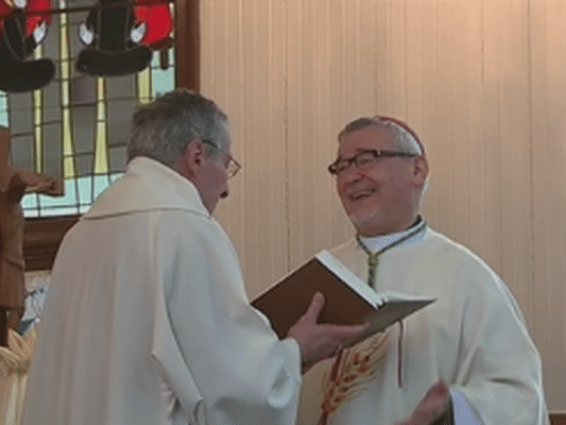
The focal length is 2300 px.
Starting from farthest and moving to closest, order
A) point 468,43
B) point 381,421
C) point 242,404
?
point 468,43, point 381,421, point 242,404

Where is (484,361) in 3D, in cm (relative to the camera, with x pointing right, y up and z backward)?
(60, -45, -689)

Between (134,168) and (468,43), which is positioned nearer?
(134,168)

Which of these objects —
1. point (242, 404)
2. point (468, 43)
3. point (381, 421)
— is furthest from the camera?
point (468, 43)

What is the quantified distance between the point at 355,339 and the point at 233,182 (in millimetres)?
5467

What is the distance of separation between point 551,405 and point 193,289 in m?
5.42

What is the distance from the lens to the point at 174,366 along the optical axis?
17.8 feet

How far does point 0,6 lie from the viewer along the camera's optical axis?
1323cm

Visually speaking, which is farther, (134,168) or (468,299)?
(468,299)

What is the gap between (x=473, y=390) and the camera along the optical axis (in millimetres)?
6700

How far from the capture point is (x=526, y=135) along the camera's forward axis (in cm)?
1120

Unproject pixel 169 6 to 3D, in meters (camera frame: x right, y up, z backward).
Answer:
(-0.62, 1.13, -12.66)

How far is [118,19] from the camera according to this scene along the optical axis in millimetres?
12888

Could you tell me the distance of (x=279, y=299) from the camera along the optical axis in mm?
6534

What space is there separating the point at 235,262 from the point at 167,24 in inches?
275

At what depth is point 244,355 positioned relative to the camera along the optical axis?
5534 mm

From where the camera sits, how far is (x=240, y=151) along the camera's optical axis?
11.7 metres

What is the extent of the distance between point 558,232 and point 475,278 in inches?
152

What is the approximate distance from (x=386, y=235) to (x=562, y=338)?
3.56 metres

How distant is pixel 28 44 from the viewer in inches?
517

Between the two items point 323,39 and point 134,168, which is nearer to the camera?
point 134,168

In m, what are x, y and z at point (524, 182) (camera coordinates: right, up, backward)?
(1.17, 0.15, -11.17)

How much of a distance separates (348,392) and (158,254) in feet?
5.44
